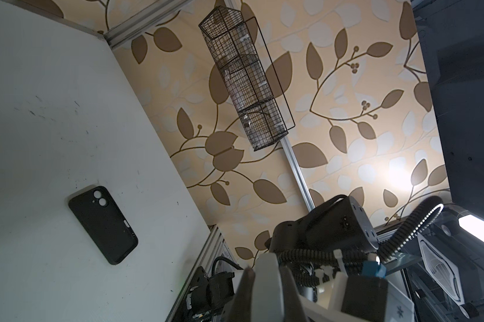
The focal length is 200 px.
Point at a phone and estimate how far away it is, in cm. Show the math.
Position in the image: (94, 207)
Opposite edges: (84, 192), (127, 254)
Span in pixels = sqrt((127 - 84)^2 + (254 - 192)^2) = 75 px
Real span: about 15.1 cm
Distance from the camera = focal length * real span / span in pixels = 200 * 15.1 / 75 = 40.3 cm
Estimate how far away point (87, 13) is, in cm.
54.2
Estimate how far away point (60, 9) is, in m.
0.497
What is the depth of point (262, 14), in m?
0.641
